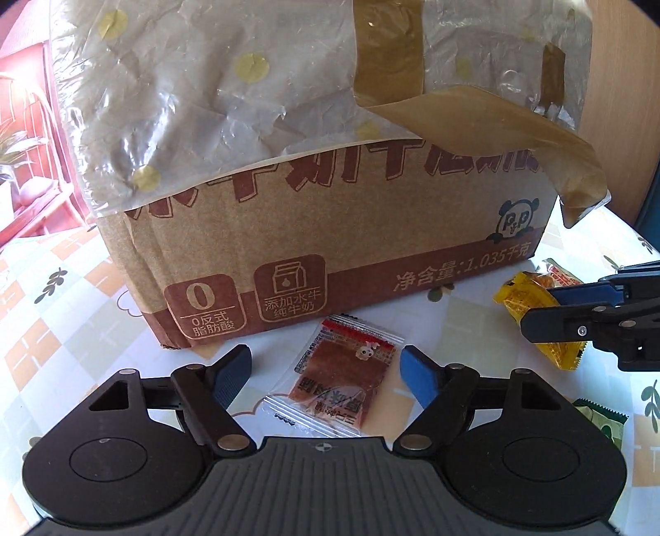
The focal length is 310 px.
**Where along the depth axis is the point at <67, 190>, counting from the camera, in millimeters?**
469

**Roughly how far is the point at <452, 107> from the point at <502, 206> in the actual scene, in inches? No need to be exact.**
4

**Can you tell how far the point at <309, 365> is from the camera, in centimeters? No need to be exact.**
15

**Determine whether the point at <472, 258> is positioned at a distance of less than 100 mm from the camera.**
no

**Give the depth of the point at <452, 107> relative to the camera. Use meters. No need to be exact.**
0.08

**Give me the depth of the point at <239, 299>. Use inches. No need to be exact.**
5

